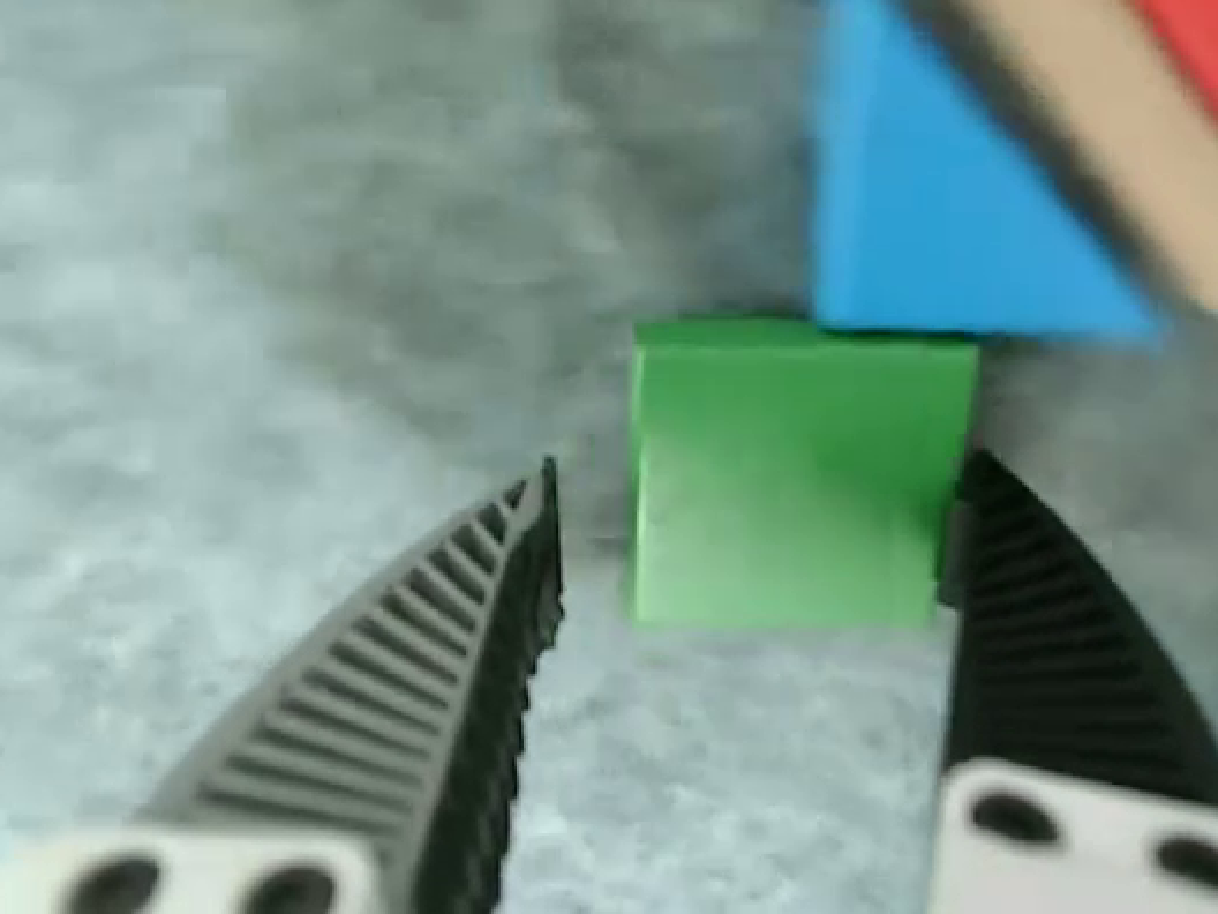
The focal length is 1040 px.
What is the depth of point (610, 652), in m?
0.134
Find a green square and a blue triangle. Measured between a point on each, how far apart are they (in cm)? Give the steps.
Green square: pixel (799, 451), depth ≈ 11.1 cm
Blue triangle: pixel (949, 234), depth ≈ 9.9 cm
Difference across the image ≈ 2.5 cm
Depth difference = 11.1 − 9.9 = 1.2 cm
Total distance = √(difference across the image² + depth difference²) = √(2.5² + 1.2²) = 2.8 cm
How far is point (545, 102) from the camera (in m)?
0.102
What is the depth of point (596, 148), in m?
0.105
